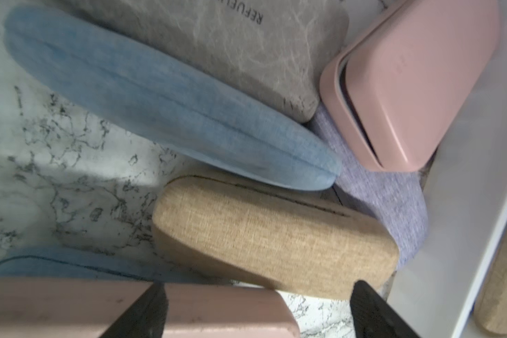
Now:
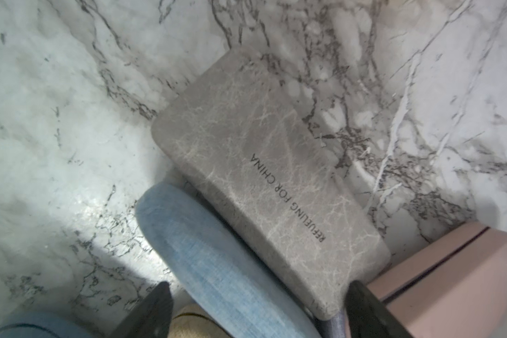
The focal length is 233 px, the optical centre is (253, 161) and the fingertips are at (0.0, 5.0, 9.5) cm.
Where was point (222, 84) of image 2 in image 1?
out of view
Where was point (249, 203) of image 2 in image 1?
[150, 2]
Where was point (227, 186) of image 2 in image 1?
out of view
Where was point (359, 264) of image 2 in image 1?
[315, 36]
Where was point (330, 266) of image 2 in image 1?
[284, 51]
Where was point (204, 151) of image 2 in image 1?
out of view
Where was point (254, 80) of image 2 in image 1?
out of view
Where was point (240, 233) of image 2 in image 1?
[160, 46]
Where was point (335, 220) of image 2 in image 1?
out of view
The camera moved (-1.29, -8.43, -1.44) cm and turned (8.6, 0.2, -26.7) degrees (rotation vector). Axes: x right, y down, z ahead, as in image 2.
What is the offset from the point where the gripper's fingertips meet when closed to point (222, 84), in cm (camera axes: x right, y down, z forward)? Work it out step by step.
Match in image 1: out of view, so can't triangulate
Estimated depth ~ 11.2 cm
Right of the camera ~ -1.5 cm
Down from the camera ~ -3.5 cm
From the fingertips = (right, down, depth) - fingertips = (-1.5, -3.5, 11.2) - (0.0, 5.0, 9.5) = (-1.5, -8.5, 1.7) cm
Between the fingers? no
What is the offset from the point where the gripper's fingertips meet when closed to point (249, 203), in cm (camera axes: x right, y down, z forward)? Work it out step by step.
Match in image 1: (150, 2)
Lens distortion: small
With the camera's turn undone = (150, 2) rotated by (-8.6, -0.2, 26.7) degrees = (226, 22)
Parallax in y = 22 - 203 = -181 px
Pixels from centre = 22 - 161 = -139 px
Depth = (focal length * move down - pixels from centre * move ahead) / parallax = (233 * (-8.43) - (-139) * (-1.44)) / (-181) = (-1964.19 - 200.16) / (-181) = -2164.35 / (-181) = 12.0 cm
Right of the camera = (x - centre x) * depth / focal length = (249 - 253) * 12.0 / 233 = -0.2 cm
Down from the camera = (y - centre y) * depth / focal length = (203 - 161) * 12.0 / 233 = 2.2 cm
From the fingertips = (right, down, depth) - fingertips = (-0.2, 2.2, 12.0) - (0.0, 5.0, 9.5) = (-0.2, -2.8, 2.5) cm
Between the fingers? no
